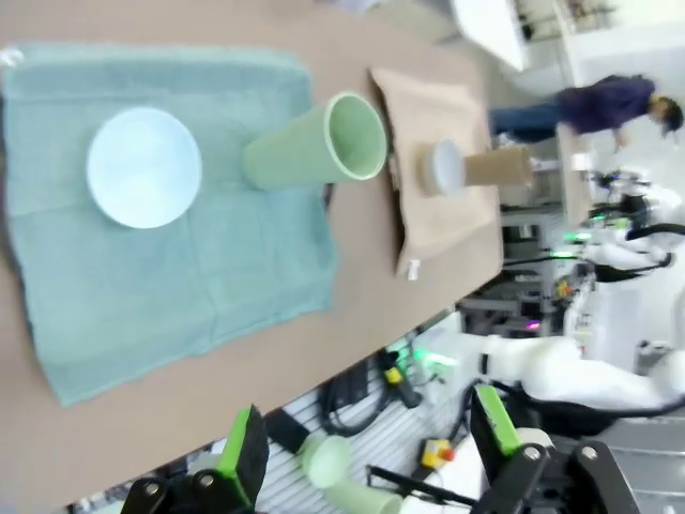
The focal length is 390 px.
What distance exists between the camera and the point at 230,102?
1.374 feet

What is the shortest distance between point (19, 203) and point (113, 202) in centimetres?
9.6

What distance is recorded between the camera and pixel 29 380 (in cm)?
28.4

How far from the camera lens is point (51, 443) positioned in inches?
11.64

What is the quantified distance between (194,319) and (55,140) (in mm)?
239

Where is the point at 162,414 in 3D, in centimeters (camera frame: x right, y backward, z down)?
(-20.7, -40.5, 17.7)

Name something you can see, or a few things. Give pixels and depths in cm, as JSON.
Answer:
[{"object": "blue bowl", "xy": [145, 167], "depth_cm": 33.9}]

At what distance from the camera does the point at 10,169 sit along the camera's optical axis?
0.256m

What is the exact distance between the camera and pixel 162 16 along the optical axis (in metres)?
0.366

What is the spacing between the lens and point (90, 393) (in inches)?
12.91

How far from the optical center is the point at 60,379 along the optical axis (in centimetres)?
30.7

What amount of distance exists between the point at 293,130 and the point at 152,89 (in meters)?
0.165

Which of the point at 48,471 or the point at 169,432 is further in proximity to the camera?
the point at 169,432

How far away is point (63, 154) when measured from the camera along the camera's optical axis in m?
0.294

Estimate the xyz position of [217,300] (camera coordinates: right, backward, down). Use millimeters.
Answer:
(-133, -421, 39)

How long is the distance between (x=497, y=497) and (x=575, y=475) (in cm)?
2.4
